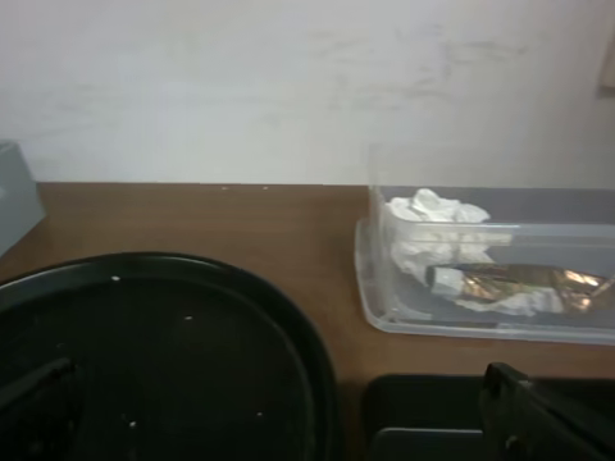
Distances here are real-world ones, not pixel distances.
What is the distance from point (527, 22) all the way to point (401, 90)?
160mm

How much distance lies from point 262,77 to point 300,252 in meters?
0.257

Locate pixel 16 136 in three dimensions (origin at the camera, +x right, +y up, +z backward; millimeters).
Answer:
(-452, 146, -608)

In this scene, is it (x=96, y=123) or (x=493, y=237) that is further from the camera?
(x=96, y=123)

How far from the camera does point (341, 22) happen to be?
523 mm

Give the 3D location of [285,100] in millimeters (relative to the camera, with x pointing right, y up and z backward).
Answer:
(-32, 179, -572)

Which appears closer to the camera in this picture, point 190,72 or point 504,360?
point 504,360

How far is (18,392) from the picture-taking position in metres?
0.070

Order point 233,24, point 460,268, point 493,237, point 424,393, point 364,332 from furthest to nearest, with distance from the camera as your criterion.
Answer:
point 233,24, point 364,332, point 460,268, point 493,237, point 424,393

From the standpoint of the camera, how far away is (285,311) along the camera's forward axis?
351mm

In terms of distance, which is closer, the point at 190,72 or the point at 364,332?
the point at 364,332

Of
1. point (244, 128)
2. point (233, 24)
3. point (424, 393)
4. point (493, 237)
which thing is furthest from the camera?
point (244, 128)

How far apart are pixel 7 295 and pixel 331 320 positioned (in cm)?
30.3

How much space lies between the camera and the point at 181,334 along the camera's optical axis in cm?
34.2

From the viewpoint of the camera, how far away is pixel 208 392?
29.2 centimetres

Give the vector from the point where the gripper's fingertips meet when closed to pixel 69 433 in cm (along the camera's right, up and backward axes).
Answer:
(-4.5, -1.0, 0.8)

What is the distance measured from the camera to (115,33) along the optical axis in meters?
0.534

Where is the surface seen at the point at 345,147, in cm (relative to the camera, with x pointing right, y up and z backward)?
(5.3, 11.9, -60.1)

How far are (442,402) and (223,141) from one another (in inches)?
18.27

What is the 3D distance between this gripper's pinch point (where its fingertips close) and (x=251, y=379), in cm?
22.4

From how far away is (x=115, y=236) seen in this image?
49.3 cm

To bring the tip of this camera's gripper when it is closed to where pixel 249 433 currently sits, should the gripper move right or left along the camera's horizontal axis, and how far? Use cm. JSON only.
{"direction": "left", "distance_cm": 3.1}

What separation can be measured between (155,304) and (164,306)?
0.011 metres

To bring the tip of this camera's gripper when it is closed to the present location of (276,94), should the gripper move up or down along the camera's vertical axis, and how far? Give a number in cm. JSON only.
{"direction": "up", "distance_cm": 22.2}

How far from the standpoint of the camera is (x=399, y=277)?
1.085 feet

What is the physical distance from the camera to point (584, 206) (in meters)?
0.478

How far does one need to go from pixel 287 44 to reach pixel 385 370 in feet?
1.377
